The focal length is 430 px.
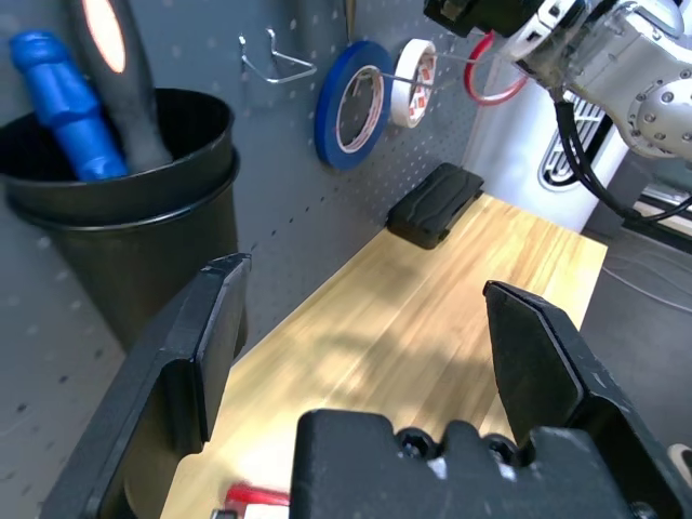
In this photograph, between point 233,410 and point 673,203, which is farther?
point 673,203

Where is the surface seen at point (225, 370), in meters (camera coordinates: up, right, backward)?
(-0.026, -0.027, -0.102)

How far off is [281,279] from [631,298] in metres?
1.548

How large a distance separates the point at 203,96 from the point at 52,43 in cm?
5.5

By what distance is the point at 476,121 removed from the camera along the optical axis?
79.6 cm

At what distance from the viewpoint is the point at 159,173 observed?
0.139 m

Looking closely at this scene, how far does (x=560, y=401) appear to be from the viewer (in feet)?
0.279

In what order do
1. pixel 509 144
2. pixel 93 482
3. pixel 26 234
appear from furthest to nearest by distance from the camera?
1. pixel 509 144
2. pixel 26 234
3. pixel 93 482

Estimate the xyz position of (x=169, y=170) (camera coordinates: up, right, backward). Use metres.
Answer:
(0.030, -0.056, -0.140)

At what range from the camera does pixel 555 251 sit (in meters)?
0.640

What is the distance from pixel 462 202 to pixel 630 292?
4.142 ft

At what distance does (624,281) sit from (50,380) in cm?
180.3

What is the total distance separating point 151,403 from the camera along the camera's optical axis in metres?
0.071

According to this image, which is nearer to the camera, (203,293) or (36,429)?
(203,293)

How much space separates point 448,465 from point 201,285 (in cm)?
6.5

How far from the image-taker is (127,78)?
0.558ft

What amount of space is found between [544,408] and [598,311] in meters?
1.616

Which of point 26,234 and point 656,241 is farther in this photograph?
point 656,241

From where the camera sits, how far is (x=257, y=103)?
304 mm

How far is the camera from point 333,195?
455mm

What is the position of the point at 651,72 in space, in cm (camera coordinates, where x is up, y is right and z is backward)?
(11.0, 18.1, -24.3)

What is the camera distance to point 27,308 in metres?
0.232

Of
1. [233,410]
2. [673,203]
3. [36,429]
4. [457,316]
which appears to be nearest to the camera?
[36,429]
